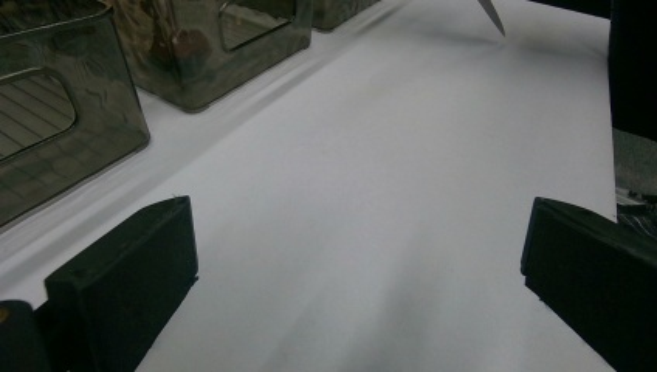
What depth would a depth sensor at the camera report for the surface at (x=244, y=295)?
Approx. 147 millimeters
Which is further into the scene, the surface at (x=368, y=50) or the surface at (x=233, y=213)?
The surface at (x=368, y=50)
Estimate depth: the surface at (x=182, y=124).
Approx. 221 millimeters
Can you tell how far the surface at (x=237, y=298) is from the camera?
Approx. 145 millimeters
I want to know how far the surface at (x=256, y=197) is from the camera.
Approx. 185 millimeters
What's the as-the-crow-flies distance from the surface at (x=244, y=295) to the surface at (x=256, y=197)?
Approx. 57 millimeters
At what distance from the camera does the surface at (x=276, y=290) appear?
Approx. 150 millimeters
